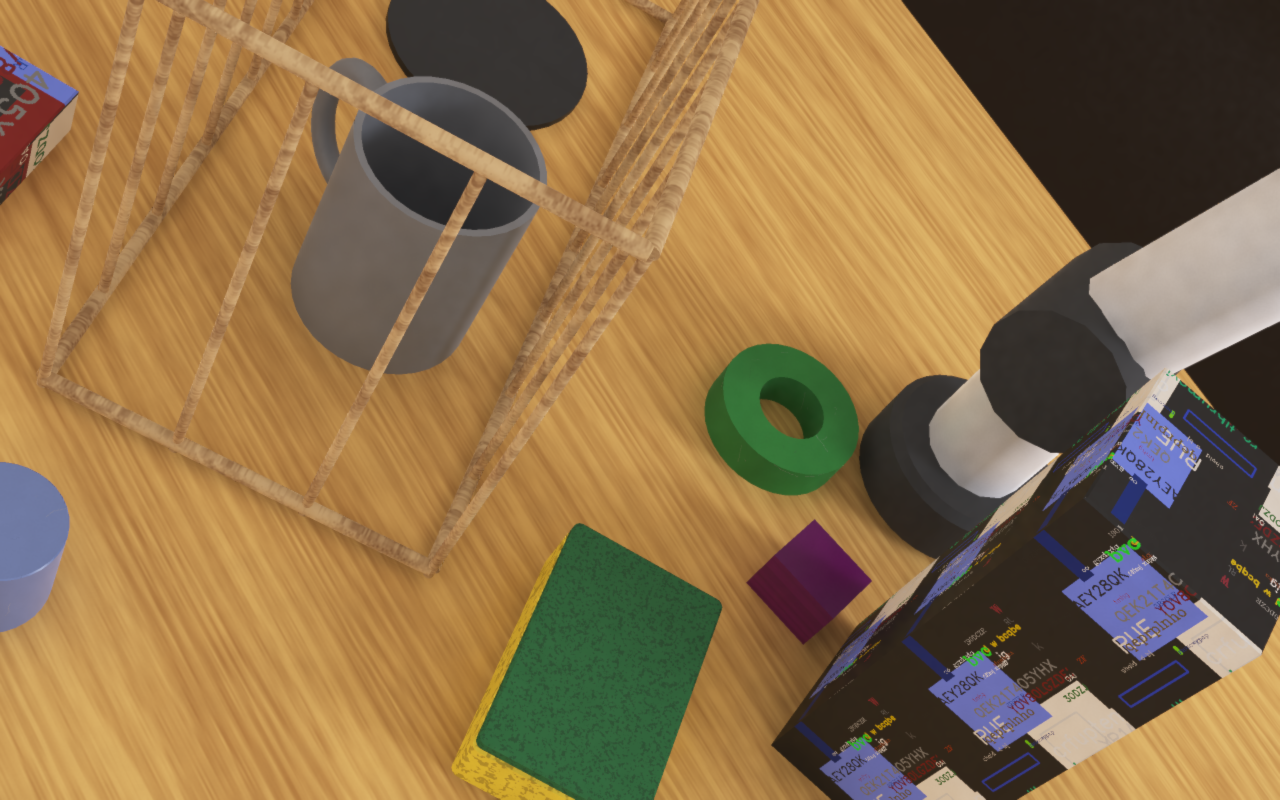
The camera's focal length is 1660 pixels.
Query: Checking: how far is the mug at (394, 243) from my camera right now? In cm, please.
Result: Its depth is about 61.3 centimeters.
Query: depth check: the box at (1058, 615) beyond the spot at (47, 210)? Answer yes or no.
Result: No
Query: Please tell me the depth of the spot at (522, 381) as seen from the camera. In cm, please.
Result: Maybe 67.8 centimeters.
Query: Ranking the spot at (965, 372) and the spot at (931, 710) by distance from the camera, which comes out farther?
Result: The spot at (965, 372), it's more distant.
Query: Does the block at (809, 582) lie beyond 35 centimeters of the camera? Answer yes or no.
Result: Yes
